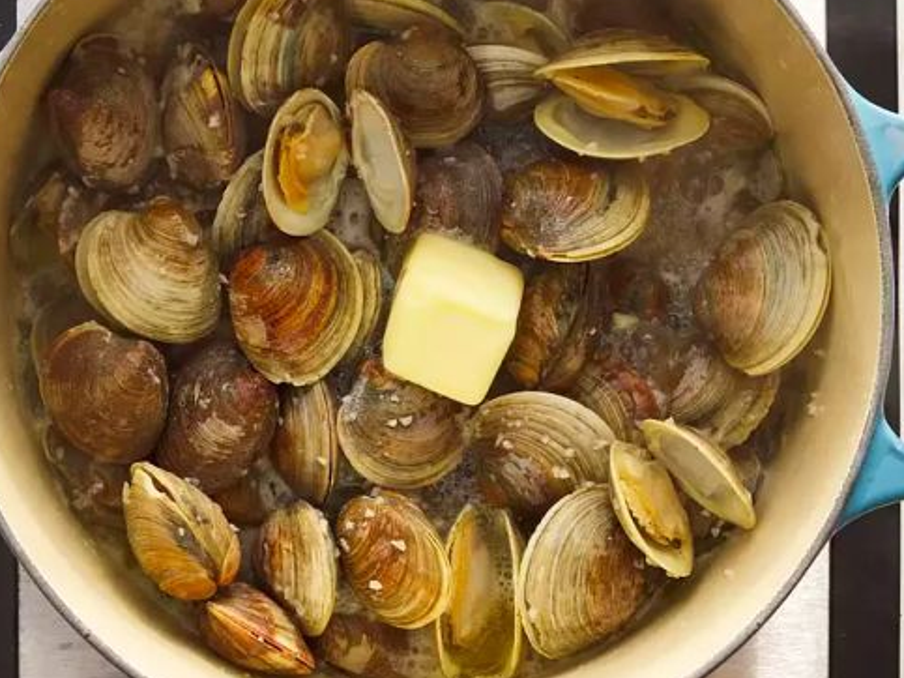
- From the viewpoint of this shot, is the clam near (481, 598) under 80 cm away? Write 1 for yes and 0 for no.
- 1
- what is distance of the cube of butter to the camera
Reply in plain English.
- The range from the camera to the cube of butter is 63.4 cm.
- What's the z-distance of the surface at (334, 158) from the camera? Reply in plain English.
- Looking through the camera, the surface at (334, 158) is about 64.4 cm away.
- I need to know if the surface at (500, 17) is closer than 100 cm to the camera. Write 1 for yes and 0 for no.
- 1
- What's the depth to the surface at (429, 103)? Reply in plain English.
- The z-distance from the camera to the surface at (429, 103) is 63.9 cm.
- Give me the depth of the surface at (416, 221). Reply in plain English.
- From the lens, the surface at (416, 221) is about 64.8 cm away.
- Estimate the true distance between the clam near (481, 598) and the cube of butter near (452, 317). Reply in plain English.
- The Euclidean distance from the clam near (481, 598) to the cube of butter near (452, 317) measures 8.7 cm.
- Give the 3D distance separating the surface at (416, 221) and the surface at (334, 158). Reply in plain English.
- From the surface at (416, 221) to the surface at (334, 158) it is 3.2 cm.
